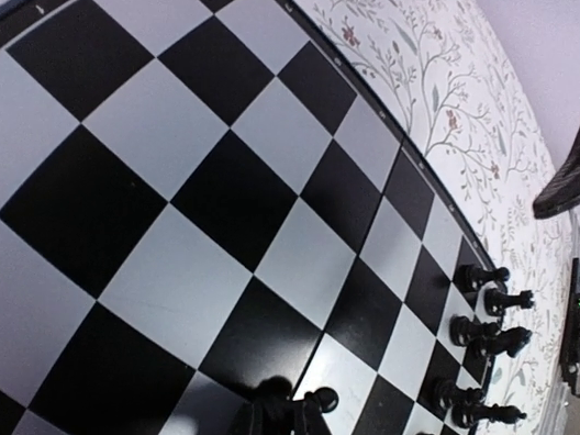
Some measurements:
Q1. If you measured from the camera, how much farther would the point at [511, 179] be than the point at [281, 314] in m? Answer in a sentence.
A1. The point at [511, 179] sits deeper in the scene than the point at [281, 314], by 0.204m.

Q2. The point at [231, 80] to the point at [188, 81], how far in m? Answer in a sentence.
A2. The estimated distance from the point at [188, 81] to the point at [231, 80] is 0.016m.

Q3. the point at [509, 299] further from lens than the point at [188, 81]
A3. Yes

Q4. Give an estimate of the distance between the point at [281, 314] and the point at [509, 299]. Report lengths in m. Answer in a sentence.
A4. From the point at [281, 314] to the point at [509, 299] it is 0.154m.

Q5. Tell me the distance from the camera to the point at [231, 122]. Report lengths in m. Tell me briefly.
A5. The point at [231, 122] lies at roughly 0.112m from the camera.

Q6. How far away from the viewer does the point at [192, 33] sit in m? Tell me briefly.
A6. The point at [192, 33] lies at roughly 0.109m from the camera.

Q7. What's the z-distance of the point at [231, 80] from the camera in m? Tell me briefly.
A7. The point at [231, 80] is at a depth of 0.115m.

